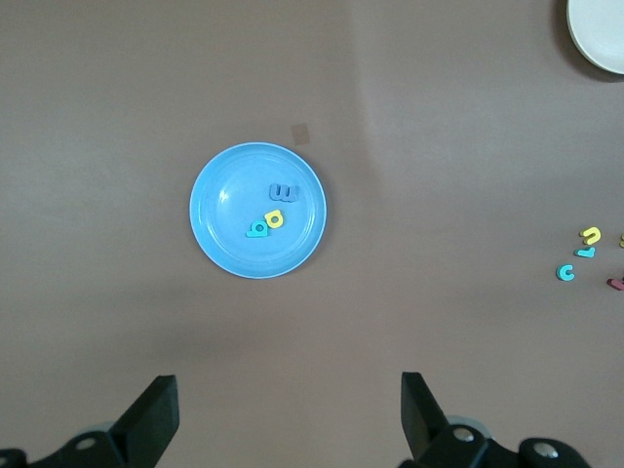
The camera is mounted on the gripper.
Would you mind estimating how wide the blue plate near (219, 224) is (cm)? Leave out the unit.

20.0

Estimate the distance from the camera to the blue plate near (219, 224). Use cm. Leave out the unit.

56.7

